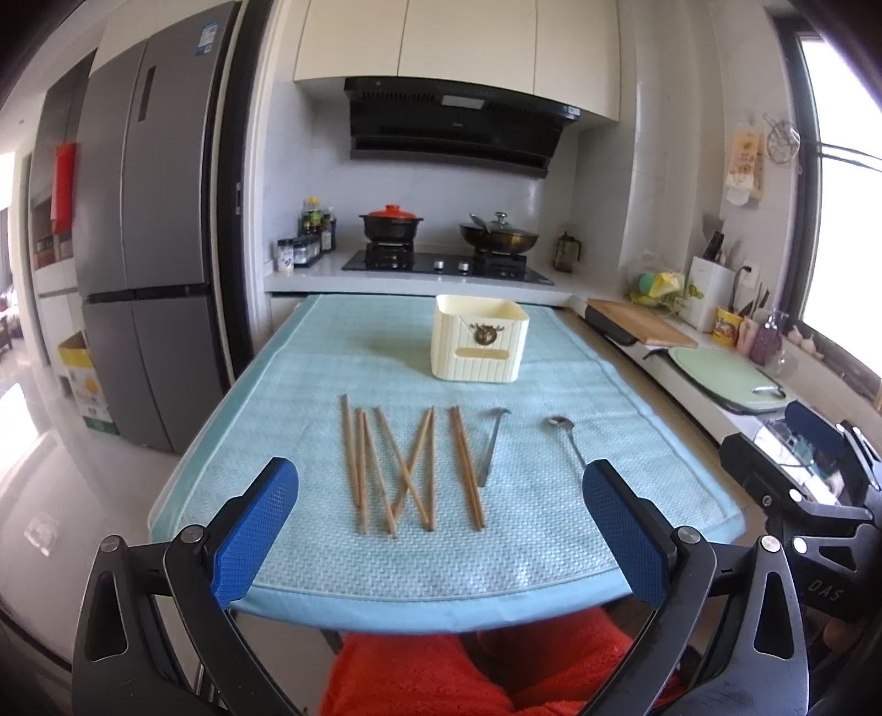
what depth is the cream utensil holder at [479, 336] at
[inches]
It's about 22.8 inches away.
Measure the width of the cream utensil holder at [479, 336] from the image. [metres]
About 0.163 metres, judging by the image.
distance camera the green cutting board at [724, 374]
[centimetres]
Depth: 58.5 centimetres.
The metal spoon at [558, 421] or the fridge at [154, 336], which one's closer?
Going with the metal spoon.
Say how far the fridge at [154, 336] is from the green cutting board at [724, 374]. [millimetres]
Somewhere around 1781 millimetres.
